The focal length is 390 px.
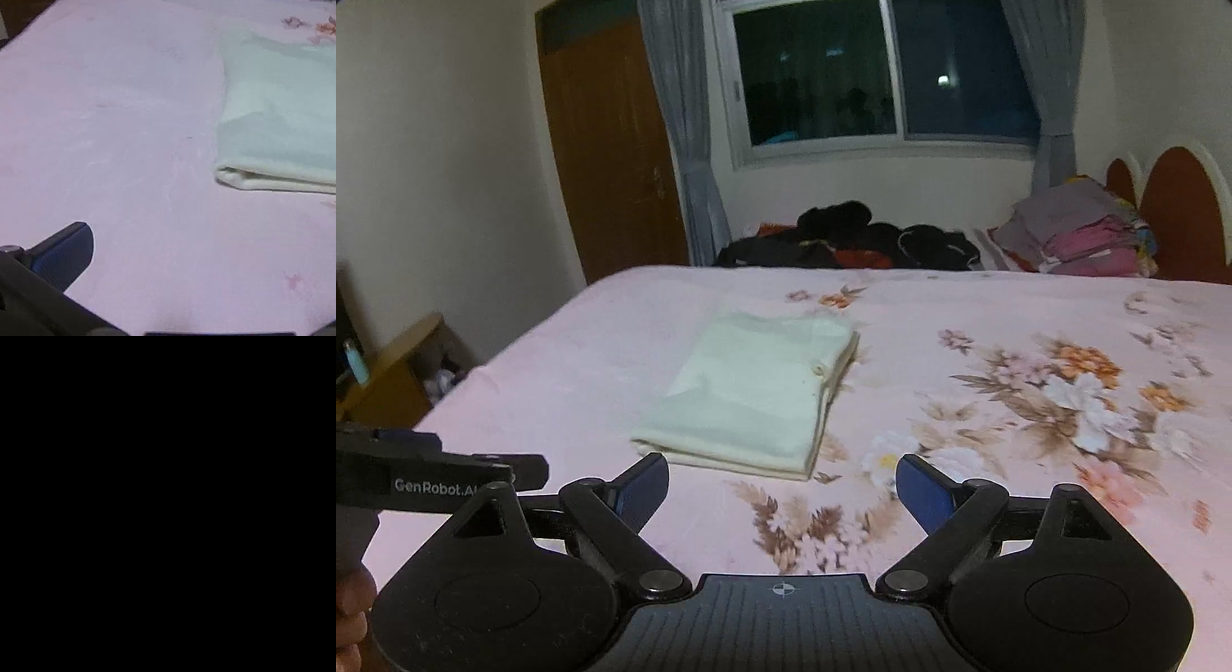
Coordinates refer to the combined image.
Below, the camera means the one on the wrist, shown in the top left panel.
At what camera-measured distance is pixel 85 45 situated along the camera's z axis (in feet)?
2.01

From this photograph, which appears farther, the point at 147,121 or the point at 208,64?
the point at 208,64

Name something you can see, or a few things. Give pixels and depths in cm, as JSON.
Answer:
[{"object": "pale cream garment", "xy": [298, 115], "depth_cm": 45.2}, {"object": "pink floral bedspread", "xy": [74, 120], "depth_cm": 47.2}]

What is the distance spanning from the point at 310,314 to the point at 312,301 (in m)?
0.01

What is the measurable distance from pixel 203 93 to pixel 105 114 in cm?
13.0

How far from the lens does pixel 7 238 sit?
0.35 m

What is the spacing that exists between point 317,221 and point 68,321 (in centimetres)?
31.7

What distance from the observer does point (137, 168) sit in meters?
0.41

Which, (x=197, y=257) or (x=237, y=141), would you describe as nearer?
(x=197, y=257)

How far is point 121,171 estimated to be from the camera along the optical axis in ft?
1.35

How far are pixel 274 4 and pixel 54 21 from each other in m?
0.43

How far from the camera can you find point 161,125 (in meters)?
0.46

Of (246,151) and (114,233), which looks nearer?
(114,233)

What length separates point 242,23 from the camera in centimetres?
63.5

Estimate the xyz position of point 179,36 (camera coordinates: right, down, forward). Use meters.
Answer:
(0.016, -0.217, 0.617)

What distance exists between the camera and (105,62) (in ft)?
1.87

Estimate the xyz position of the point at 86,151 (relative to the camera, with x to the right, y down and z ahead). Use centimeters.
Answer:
(-9.3, -1.7, 43.4)

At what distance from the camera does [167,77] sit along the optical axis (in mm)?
533
